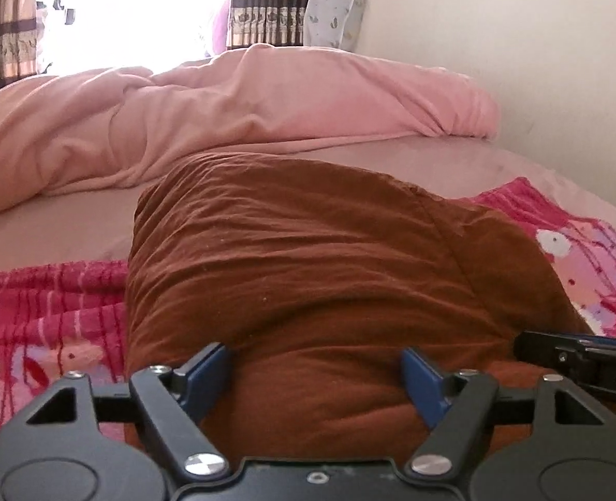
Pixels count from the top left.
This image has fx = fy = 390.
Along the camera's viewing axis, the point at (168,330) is 153 mm out.
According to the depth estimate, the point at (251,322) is 151 mm from the camera.
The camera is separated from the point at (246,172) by 230 mm.
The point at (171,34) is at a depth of 2160 mm.
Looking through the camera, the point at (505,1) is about 1078 mm away.
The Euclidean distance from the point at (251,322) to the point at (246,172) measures 111 mm.
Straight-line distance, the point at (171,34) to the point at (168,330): 2645 mm.
